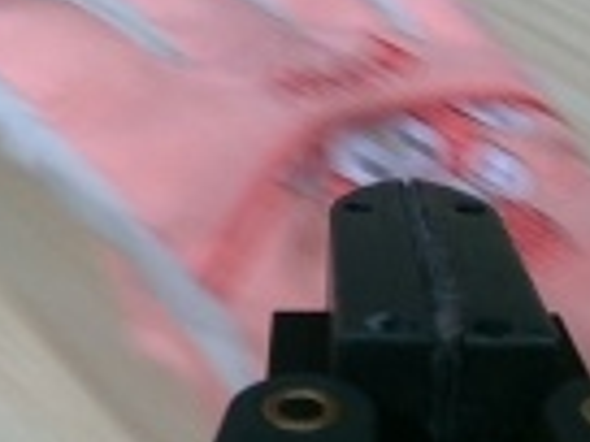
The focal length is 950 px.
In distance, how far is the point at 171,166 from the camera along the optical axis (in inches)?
6.04

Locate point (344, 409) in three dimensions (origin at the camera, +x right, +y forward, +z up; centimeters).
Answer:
(0.4, 7.1, -1.4)

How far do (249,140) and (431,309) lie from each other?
8.2 centimetres

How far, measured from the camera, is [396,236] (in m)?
0.093

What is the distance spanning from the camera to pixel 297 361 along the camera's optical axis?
0.085 metres

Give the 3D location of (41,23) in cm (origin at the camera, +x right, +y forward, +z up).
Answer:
(-4.7, 17.3, 3.6)

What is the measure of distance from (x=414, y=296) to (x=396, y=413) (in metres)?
0.011

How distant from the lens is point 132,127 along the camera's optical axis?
0.161 meters

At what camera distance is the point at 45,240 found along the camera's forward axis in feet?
0.686

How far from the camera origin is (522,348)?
0.075 m

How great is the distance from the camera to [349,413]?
7.0cm

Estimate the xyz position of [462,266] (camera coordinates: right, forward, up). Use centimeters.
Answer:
(1.5, 8.7, -0.4)

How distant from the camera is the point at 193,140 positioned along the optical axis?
0.516ft

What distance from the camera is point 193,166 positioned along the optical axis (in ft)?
0.501
